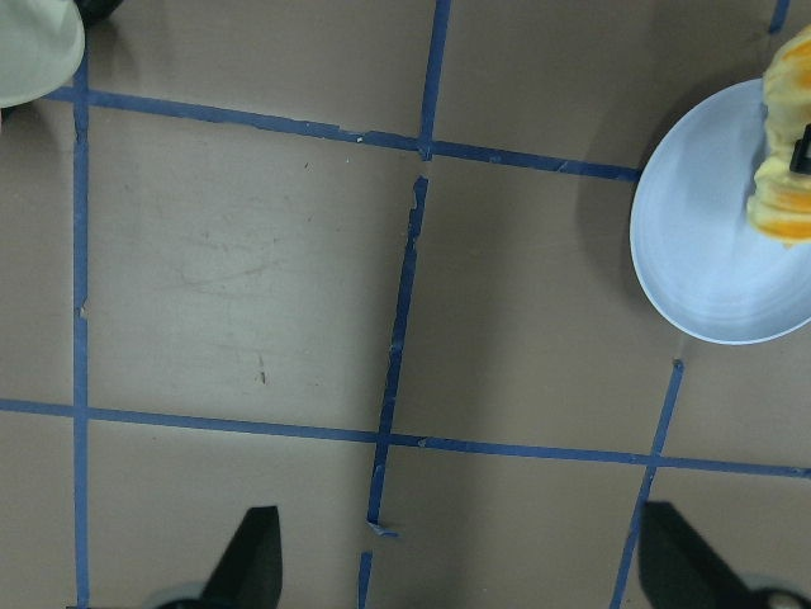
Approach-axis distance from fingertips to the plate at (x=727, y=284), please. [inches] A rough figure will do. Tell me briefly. Roughly 13 inches.
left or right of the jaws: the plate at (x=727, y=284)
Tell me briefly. My answer: right.
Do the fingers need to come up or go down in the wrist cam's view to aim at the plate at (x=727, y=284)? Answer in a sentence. The gripper should go up.
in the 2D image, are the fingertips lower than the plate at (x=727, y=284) Yes.
